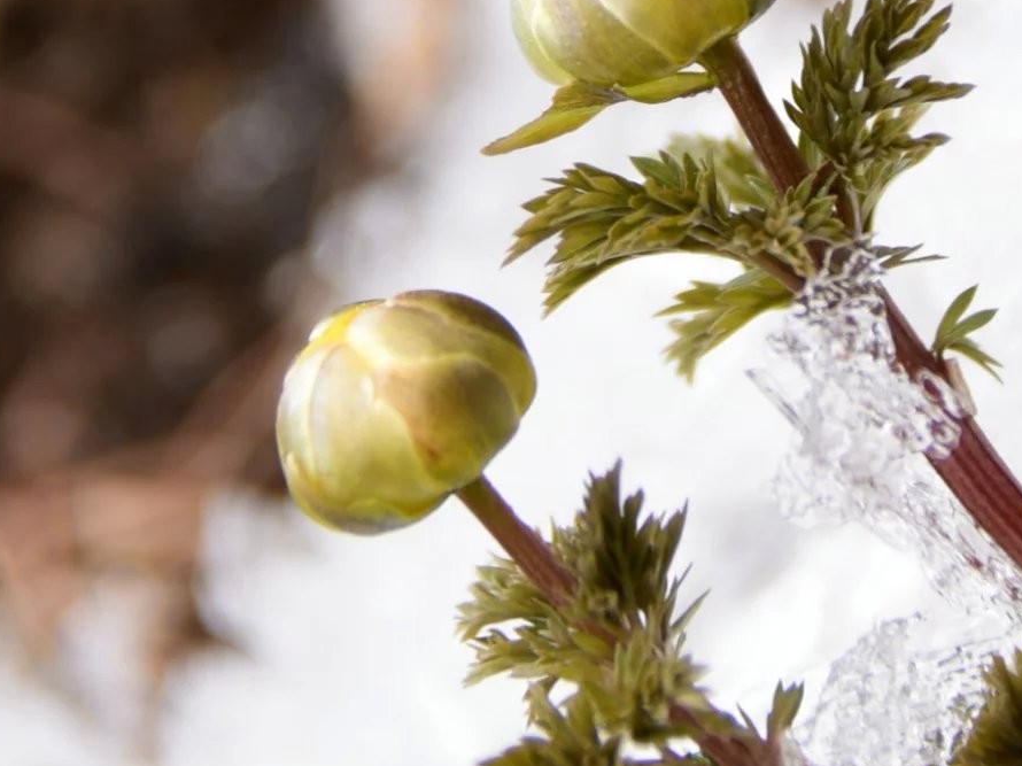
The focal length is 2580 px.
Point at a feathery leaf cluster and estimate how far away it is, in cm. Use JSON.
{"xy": [738, 190], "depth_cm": 16.7}
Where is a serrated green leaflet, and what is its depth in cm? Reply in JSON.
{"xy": [872, 87], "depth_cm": 15.6}
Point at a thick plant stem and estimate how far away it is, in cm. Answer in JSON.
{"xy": [972, 446], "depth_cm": 15.9}
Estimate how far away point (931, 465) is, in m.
0.160
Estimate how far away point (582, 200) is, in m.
0.155
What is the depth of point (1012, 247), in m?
0.213
